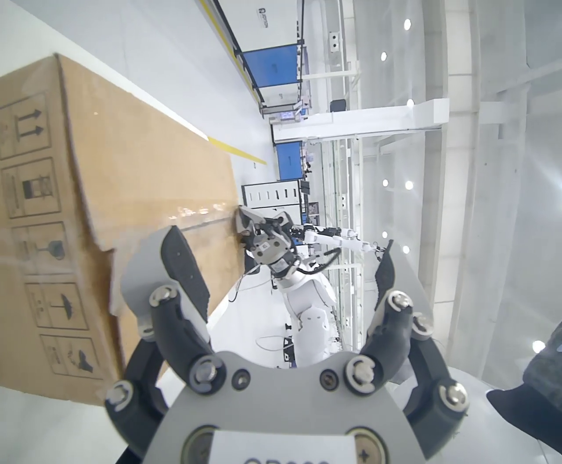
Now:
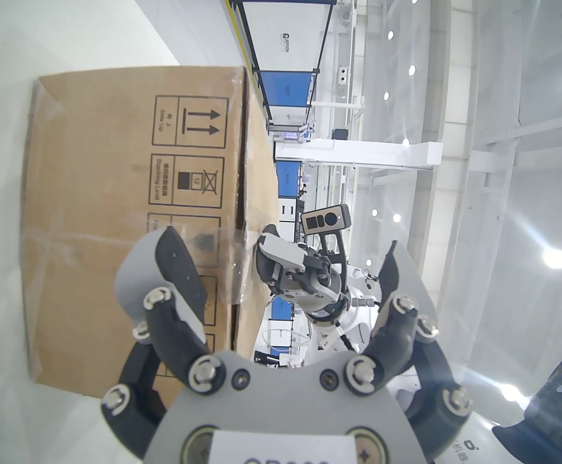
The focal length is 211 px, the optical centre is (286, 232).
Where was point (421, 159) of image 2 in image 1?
[427, 119]
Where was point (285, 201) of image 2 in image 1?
[286, 184]
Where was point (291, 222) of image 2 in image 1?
[296, 205]
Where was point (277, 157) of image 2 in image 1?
[276, 140]
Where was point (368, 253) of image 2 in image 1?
[383, 225]
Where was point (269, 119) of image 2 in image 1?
[262, 102]
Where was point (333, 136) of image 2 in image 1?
[331, 109]
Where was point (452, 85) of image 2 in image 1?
[451, 34]
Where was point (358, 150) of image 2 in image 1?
[358, 120]
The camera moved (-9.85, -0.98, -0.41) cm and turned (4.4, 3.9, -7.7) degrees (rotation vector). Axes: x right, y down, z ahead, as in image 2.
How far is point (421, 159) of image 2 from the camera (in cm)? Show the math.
Match in image 1: (427, 119)
Lens distortion: small
With the camera's turn undone = (427, 119) rotated by (-4.4, -3.9, 7.7) degrees = (415, 160)
Parallax in x = 415 - 421 = -6 px, too small to triangulate
Depth by eye ~ 594.4 cm
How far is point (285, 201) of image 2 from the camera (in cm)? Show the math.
Match in image 1: (286, 184)
Lens distortion: small
With the camera's turn undone = (286, 184) rotated by (-4.4, -3.9, 7.7) degrees = (277, 200)
Parallax in x = 277 - 285 = -8 px, too small to triangulate
Depth by eye ~ 312.8 cm
